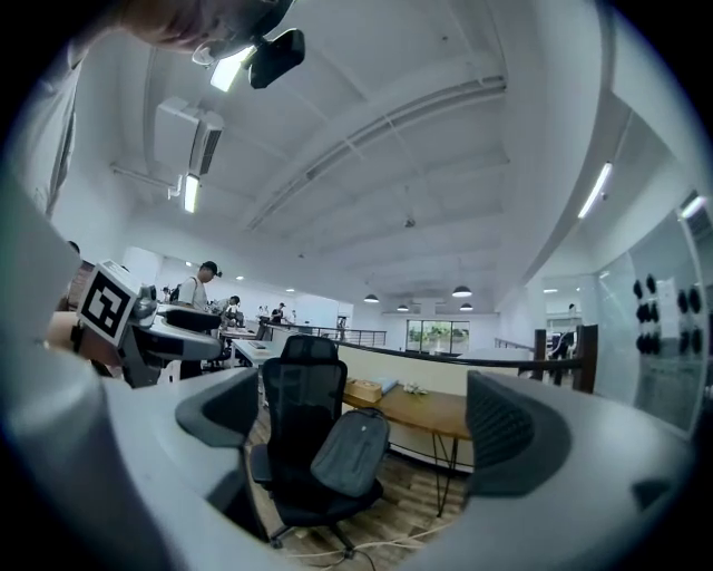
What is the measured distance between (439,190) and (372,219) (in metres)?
1.615

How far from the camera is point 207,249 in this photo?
3.326 meters

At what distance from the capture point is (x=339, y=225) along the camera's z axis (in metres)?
4.138

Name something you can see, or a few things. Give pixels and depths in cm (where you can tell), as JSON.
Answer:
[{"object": "chair", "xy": [302, 425], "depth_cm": 78.5}, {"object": "backpack", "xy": [351, 452]}]

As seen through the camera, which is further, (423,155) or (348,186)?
(348,186)

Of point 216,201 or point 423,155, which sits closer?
point 423,155

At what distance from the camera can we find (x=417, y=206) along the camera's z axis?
3162mm

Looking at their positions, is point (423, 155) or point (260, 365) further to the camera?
point (423, 155)

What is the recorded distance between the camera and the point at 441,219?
3399 mm

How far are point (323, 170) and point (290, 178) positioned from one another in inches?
23.59

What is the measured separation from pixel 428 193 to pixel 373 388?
125.29 inches

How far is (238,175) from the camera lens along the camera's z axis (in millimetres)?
2285

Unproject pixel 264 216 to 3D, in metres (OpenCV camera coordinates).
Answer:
(-2.134, -1.631, 3.418)

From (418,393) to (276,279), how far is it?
185.57 inches

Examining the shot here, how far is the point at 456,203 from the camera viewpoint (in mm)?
2846

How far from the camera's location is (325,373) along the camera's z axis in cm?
98.3

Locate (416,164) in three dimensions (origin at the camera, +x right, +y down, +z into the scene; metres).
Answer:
(0.887, -1.873, 2.149)

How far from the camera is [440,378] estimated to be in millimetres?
1236
